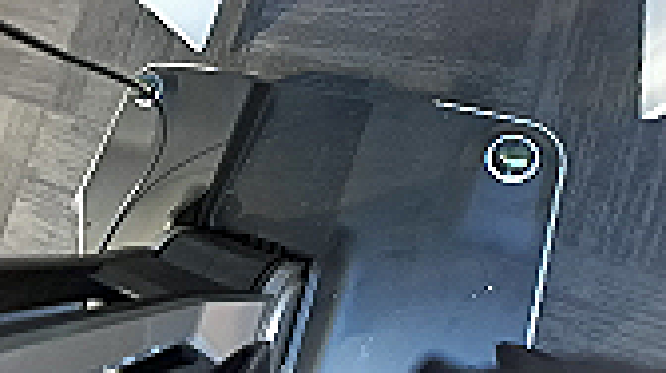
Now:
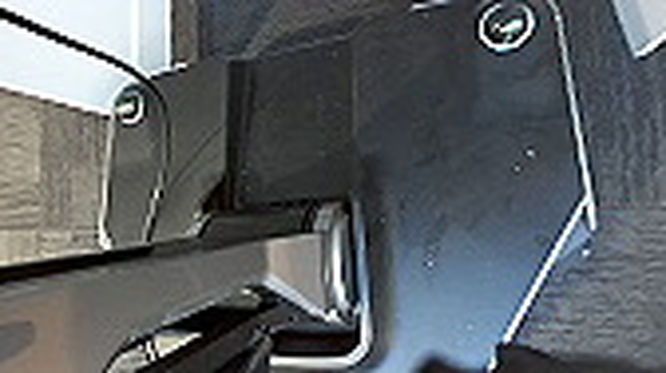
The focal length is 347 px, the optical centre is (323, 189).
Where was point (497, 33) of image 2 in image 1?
[501, 163]
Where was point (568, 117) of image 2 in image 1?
[537, 265]
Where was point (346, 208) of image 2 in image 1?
[304, 273]
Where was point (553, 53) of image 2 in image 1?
[545, 201]
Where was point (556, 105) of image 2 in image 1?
[530, 249]
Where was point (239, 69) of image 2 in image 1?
[261, 92]
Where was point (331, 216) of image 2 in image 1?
[286, 278]
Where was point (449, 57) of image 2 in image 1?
[451, 165]
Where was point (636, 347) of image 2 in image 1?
out of view
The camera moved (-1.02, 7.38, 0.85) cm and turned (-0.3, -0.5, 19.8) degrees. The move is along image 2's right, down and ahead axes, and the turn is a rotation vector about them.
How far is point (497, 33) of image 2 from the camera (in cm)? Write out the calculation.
Same point in image 1: (501, 163)
Lens distortion: small
With the camera's turn undone = (501, 163) rotated by (0.3, 0.5, -19.8) degrees = (485, 101)
Parallax in y = 101 - 33 = 68 px
Pixels from centre = 101 - 189 = -88 px
Depth = (focal length · move down - pixels from centre · move ahead) / parallax = (347 · 7.38 - (-88) · 0.85) / 68 = (2560.86 - (-74.8)) / 68 = 2635.66 / 68 = 38.8 cm
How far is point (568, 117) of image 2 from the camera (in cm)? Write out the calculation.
Same point in image 1: (537, 265)
Lens distortion: small
With the camera's turn undone = (537, 265) rotated by (0.3, 0.5, -19.8) degrees = (554, 186)
Parallax in y = 186 - 117 = 69 px
Pixels from centre = 186 - 189 = -3 px
Depth = (focal length · move down - pixels from centre · move ahead) / parallax = (347 · 7.38 - (-3) · 0.85) / 69 = (2560.86 - (-2.55)) / 69 = 2563.41 / 69 = 37.2 cm
